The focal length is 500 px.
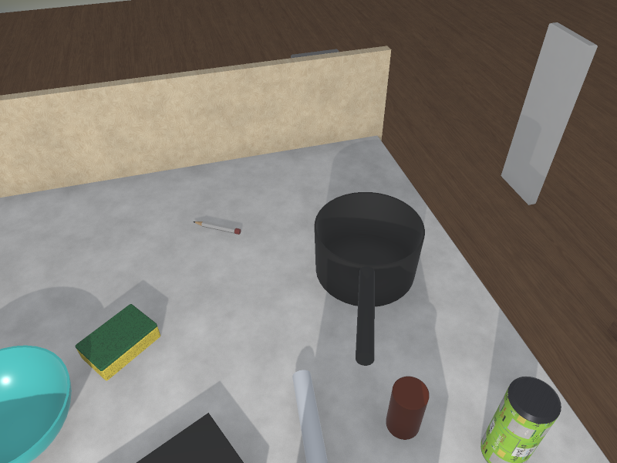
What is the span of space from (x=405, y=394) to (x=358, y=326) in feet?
0.311

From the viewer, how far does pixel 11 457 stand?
0.606 meters

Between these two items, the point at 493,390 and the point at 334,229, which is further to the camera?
the point at 334,229

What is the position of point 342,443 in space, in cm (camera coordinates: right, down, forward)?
(4.2, 26.3, 62.0)

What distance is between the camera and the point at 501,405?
544 mm

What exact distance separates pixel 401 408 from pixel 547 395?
0.513ft

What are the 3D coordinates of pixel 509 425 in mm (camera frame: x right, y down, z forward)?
(214, 207, 531)

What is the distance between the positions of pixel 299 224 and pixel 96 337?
1.282ft

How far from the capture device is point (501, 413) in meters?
0.542

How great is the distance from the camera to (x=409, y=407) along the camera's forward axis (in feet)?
1.871

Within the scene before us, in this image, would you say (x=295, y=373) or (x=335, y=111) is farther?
(x=335, y=111)

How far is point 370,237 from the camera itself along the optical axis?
884 millimetres

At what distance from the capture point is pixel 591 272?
1.965 metres

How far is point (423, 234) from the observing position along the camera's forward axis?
2.478 ft

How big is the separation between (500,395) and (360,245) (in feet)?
1.068

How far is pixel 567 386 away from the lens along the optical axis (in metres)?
1.604

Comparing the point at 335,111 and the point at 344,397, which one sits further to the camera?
the point at 335,111
